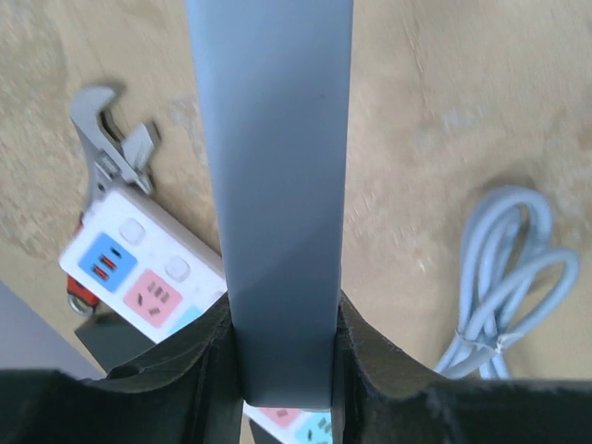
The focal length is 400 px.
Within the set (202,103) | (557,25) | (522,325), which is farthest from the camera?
(522,325)

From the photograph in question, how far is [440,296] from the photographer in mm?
265

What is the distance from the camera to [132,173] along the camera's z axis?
29.0 cm

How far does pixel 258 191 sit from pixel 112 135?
25.5cm

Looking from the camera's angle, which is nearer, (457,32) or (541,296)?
(457,32)

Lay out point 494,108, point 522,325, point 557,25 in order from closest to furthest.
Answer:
point 557,25 < point 494,108 < point 522,325

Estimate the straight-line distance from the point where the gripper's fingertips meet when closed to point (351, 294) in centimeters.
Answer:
15.2

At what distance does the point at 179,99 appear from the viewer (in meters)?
0.264

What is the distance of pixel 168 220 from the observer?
300 millimetres

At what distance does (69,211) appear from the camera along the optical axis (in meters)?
0.359

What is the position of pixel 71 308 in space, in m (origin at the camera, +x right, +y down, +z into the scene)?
(-0.229, 0.089, 0.413)

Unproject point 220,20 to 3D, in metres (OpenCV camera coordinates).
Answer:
(-0.012, -0.031, 0.062)

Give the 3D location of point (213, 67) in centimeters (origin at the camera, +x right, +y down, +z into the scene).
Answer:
(-1.4, -2.5, 6.6)

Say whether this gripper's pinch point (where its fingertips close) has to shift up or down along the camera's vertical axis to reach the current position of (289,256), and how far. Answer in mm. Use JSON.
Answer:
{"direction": "up", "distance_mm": 18}

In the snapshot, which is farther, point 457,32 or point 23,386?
point 457,32

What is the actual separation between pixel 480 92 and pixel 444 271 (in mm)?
113

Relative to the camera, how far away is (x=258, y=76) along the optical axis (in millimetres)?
66

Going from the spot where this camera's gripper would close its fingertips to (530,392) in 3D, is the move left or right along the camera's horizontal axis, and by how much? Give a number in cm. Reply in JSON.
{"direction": "right", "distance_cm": 2.2}

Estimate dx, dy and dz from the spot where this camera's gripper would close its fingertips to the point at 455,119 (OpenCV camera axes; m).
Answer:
(0.087, -0.080, 0.061)

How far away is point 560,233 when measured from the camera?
0.217m

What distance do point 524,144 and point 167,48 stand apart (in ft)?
0.706

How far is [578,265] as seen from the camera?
0.218m

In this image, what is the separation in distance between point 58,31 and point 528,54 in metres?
0.288

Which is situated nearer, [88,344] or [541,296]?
[541,296]

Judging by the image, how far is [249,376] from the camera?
6.9cm
